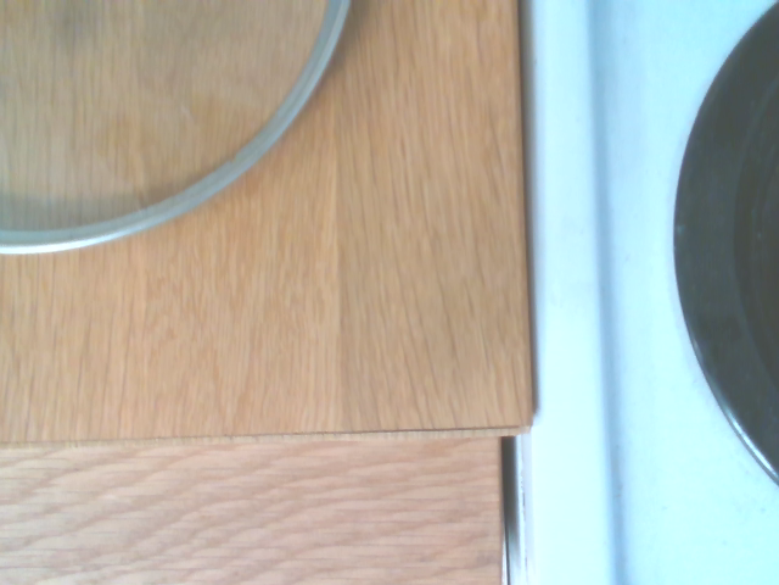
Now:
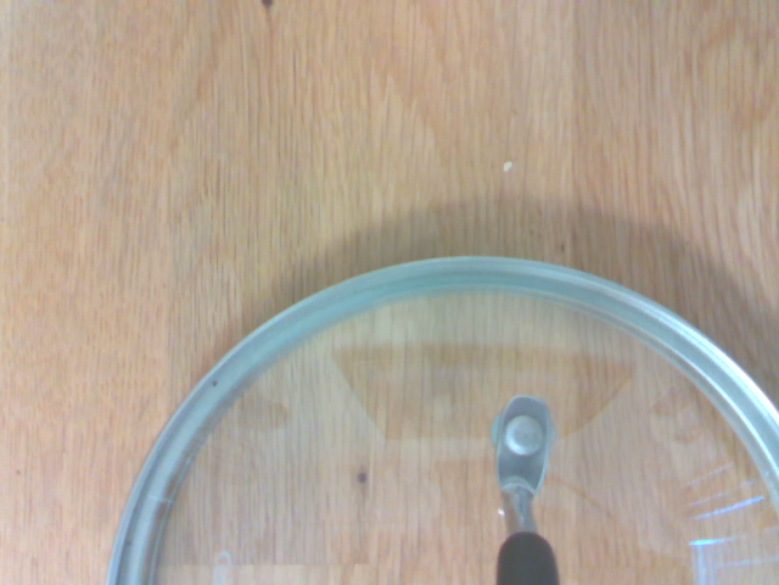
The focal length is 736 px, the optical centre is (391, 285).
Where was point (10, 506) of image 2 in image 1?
out of view
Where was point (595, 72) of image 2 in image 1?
out of view
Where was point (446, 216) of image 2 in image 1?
out of view
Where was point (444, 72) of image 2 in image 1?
out of view
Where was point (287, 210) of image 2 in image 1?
out of view
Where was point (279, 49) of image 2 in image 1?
out of view
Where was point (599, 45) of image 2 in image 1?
out of view
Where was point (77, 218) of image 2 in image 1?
out of view
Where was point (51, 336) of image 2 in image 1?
out of view
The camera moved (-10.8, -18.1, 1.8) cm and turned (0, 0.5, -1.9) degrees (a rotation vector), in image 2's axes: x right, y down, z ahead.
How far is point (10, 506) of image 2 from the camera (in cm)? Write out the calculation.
In image 1: out of view, so can't triangulate
Estimated depth ≈ 18.6 cm
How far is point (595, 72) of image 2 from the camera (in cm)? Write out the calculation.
In image 1: out of view, so can't triangulate
Estimated depth ≈ 18.8 cm
